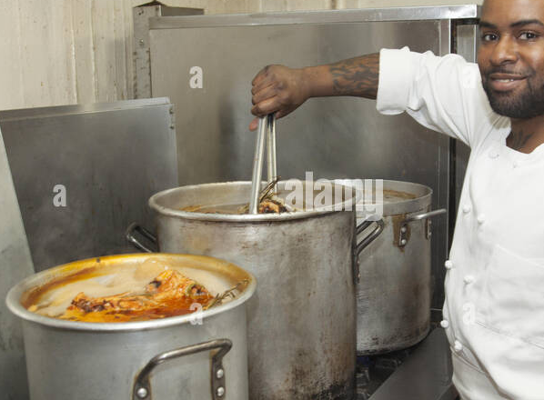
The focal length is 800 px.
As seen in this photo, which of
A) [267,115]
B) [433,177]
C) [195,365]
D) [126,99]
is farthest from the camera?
[126,99]

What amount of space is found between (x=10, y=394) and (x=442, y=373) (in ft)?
3.12

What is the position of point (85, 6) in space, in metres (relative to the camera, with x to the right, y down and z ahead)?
(-0.58, -0.61, 2.60)

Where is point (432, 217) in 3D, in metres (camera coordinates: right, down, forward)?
(0.42, 0.05, 2.04)

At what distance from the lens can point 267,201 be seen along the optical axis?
169 cm

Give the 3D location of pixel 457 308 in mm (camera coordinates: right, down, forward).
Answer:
(359, 211, 1515)

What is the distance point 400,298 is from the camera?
188cm

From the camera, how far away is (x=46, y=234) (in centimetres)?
190

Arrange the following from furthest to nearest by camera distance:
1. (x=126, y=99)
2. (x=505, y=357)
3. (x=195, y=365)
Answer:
(x=126, y=99), (x=505, y=357), (x=195, y=365)

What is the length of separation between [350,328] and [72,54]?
4.68ft

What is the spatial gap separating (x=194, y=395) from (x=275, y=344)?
34 cm

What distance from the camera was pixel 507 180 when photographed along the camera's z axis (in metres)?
1.46

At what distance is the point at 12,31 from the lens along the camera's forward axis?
92.1 inches

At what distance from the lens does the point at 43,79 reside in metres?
2.46

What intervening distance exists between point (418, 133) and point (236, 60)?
640 millimetres

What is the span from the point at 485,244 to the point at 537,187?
0.15 meters

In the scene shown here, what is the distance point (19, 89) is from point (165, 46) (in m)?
0.50

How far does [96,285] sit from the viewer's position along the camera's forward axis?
1.44 meters

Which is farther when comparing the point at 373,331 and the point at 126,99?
the point at 126,99

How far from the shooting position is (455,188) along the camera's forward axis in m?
2.25

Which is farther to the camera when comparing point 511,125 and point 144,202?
point 144,202

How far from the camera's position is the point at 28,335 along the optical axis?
3.99ft

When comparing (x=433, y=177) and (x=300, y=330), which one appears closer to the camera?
(x=300, y=330)
